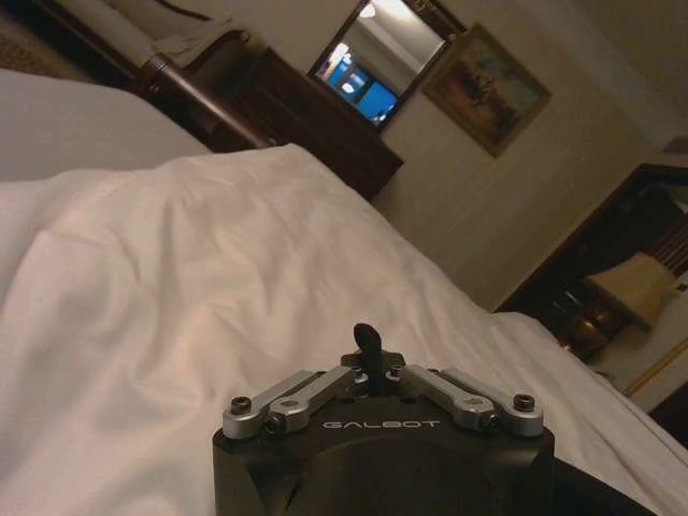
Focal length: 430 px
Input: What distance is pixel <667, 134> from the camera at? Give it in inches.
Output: I'd say 131.0 inches.
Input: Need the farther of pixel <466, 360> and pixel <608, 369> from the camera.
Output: Pixel <608, 369> is further.
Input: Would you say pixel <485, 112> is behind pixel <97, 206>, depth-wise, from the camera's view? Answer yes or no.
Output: yes
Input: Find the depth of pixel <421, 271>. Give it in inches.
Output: Around 44.3 inches.
